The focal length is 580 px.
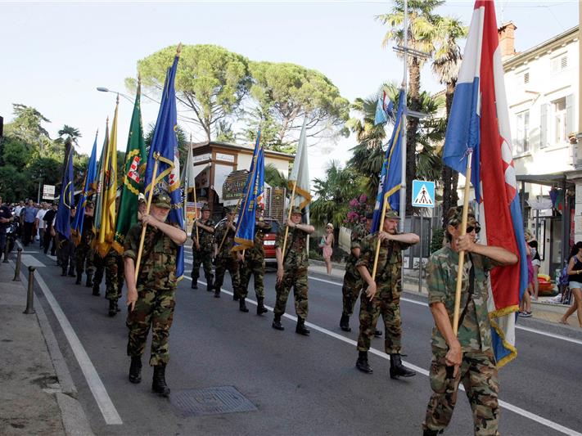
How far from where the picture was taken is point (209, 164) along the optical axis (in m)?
42.0

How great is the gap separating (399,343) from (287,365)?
1.39 metres

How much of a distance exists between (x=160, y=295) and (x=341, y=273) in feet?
47.1

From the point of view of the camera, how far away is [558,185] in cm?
1522

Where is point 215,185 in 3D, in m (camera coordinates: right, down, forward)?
(-5.47, -2.38, 42.00)

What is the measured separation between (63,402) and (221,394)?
148 cm

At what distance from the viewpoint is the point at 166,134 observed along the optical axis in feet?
22.2

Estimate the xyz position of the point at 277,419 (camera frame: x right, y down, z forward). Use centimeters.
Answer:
(-12, 177, 509)

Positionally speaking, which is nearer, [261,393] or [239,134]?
[261,393]

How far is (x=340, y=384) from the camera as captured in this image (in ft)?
20.5

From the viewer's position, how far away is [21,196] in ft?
161

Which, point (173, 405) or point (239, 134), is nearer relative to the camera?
point (173, 405)

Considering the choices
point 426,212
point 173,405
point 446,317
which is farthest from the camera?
point 426,212

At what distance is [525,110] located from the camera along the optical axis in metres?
23.7

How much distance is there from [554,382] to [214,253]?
7729mm

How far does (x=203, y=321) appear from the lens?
31.3 ft

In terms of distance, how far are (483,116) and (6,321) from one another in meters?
7.09

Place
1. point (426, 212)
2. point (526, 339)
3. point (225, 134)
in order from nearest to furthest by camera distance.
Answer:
point (526, 339) → point (426, 212) → point (225, 134)

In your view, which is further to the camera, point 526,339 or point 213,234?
point 213,234

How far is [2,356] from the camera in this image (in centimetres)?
639

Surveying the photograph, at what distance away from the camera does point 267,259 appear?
59.4 ft

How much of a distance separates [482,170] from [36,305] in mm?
8374

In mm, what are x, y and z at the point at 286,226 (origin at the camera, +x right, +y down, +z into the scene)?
(-80, 133, 9390)
